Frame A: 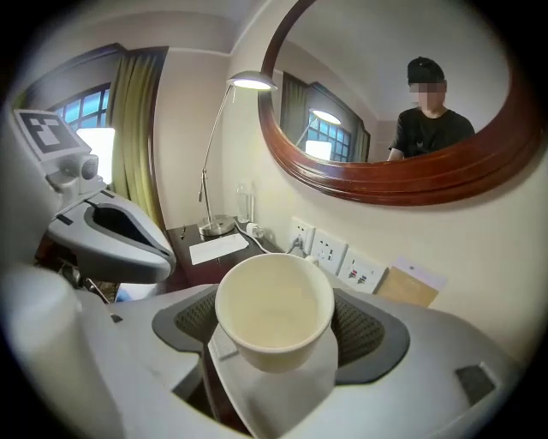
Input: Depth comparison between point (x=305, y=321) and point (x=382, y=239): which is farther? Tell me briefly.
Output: It's point (x=382, y=239).
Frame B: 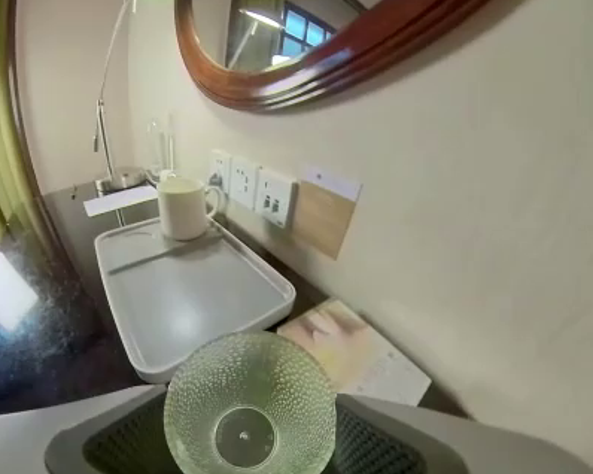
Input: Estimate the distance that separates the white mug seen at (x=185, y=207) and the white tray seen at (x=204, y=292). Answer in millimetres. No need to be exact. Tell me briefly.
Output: 153 millimeters or so.
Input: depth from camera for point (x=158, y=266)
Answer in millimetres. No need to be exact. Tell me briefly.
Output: It's roughly 310 millimeters from the lens.
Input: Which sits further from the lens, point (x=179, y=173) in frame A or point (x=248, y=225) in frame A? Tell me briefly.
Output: It would be point (x=179, y=173) in frame A.
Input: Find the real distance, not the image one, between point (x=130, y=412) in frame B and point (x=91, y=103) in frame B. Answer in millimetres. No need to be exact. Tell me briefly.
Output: My estimate is 1486 millimeters.
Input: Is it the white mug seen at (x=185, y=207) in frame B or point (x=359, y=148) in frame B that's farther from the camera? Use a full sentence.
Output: The white mug seen at (x=185, y=207) in frame B sits farther back.
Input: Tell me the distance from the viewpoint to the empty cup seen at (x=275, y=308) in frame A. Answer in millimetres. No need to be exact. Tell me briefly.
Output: Roughly 103 millimeters.
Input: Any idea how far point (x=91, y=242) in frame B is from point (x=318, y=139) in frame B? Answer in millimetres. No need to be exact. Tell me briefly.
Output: It comes to 465 millimeters.
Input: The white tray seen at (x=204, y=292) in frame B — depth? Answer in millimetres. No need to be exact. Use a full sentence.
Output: The camera is 288 millimeters from the white tray seen at (x=204, y=292) in frame B.
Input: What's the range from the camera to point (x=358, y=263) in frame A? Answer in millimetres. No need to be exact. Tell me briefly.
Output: Its depth is about 238 millimeters.
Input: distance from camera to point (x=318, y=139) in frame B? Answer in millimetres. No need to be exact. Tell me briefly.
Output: Roughly 330 millimeters from the viewpoint.
